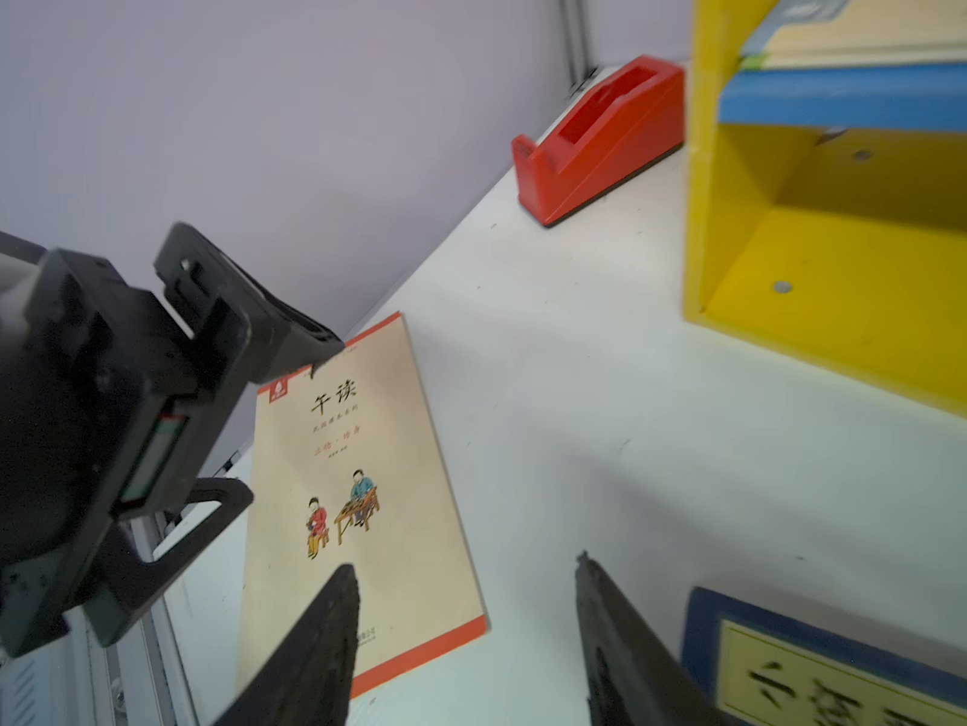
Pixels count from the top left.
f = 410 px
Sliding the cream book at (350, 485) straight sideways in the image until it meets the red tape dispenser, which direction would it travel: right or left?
Right

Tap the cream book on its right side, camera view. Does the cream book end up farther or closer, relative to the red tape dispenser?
Farther

